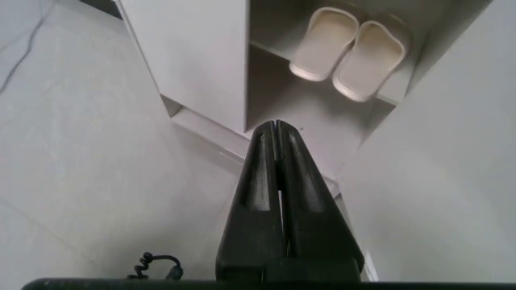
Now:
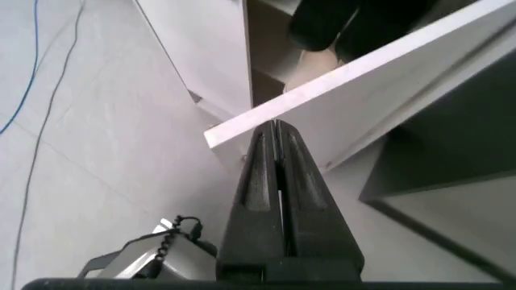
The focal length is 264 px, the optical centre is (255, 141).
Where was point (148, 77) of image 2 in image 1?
[113, 92]
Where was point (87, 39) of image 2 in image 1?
[42, 54]
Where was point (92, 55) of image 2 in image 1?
[45, 69]
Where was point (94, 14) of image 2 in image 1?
[55, 30]
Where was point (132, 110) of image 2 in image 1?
[88, 128]
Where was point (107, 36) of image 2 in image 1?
[68, 50]
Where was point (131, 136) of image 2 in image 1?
[83, 159]
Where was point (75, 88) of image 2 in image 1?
[16, 104]
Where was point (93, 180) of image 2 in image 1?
[20, 221]
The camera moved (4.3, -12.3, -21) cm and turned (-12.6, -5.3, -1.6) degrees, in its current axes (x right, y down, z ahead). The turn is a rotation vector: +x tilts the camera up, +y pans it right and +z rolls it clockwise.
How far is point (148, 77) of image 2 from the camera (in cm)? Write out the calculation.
Same point in image 1: (113, 92)
Lens distortion: small
With the camera's turn undone = (113, 92) rotated by (12.6, 5.3, 1.6) degrees = (137, 28)
Parallax in y = 28 - 77 = -49 px
Pixels from centre = 28 - 141 = -113 px
Depth = (focal length · move down - pixels from centre · move ahead) / parallax = (264 · (-12.3) - (-113) · (-21)) / (-49) = (-3247.2 - 2373) / (-49) = -5620.2 / (-49) = 114.7 cm
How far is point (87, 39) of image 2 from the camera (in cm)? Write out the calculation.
Same point in image 1: (42, 54)
Lens distortion: small
With the camera's turn undone = (42, 54) rotated by (12.6, 5.3, 1.6) degrees = (64, -14)
Parallax in y = -14 - 39 = -53 px
Pixels from centre = -14 - 141 = -155 px
Depth = (focal length · move down - pixels from centre · move ahead) / parallax = (264 · (-12.3) - (-155) · (-21)) / (-53) = (-3247.2 - 3255) / (-53) = -6502.2 / (-53) = 122.7 cm
